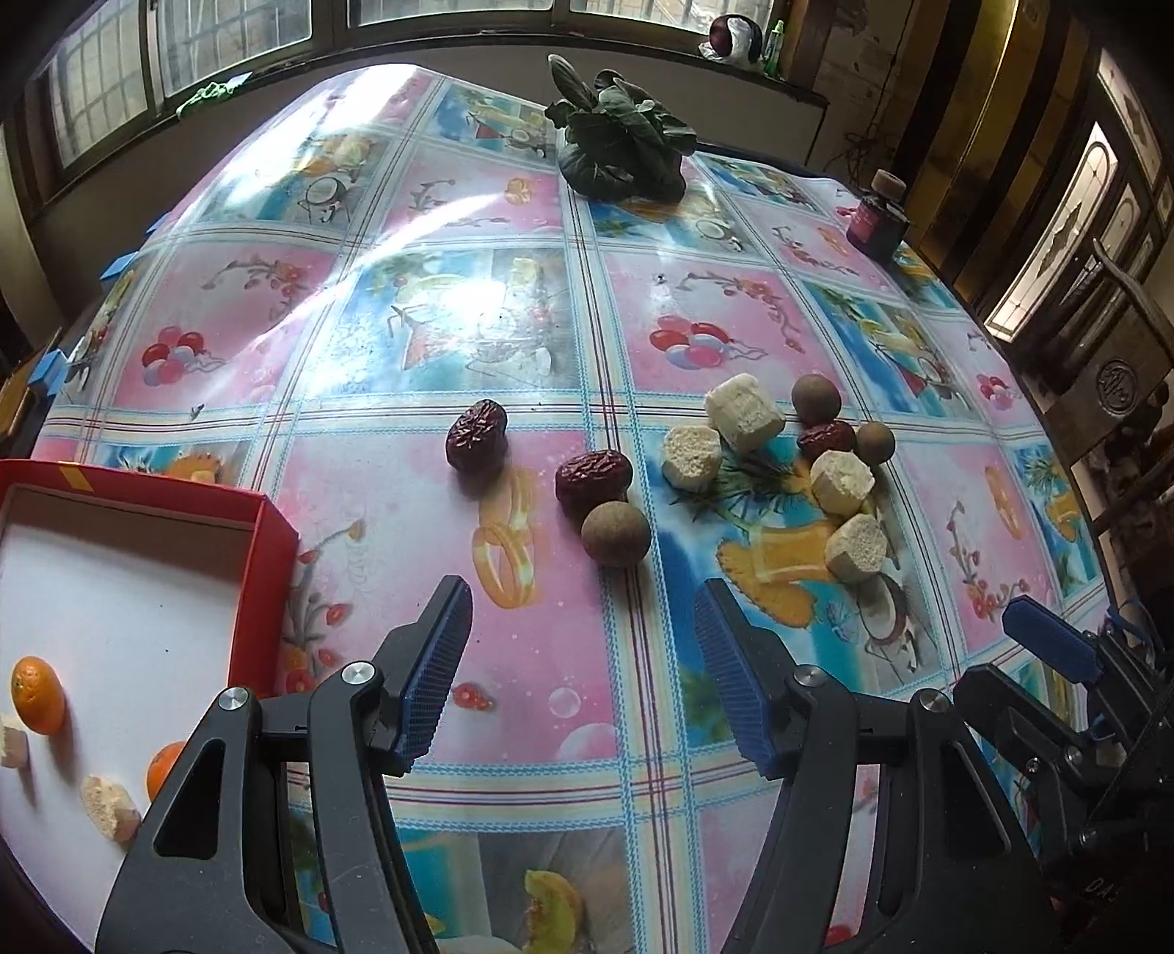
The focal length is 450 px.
If each half of the frame held a separate inventory, which half's inventory, right or left, would be missing the beige chunk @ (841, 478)?
Answer: left
Split the photo with one vertical cut so the brown round fruit @ (617, 534) and the beige chunk land in different parts: is the beige chunk in the right or left part?
Answer: right
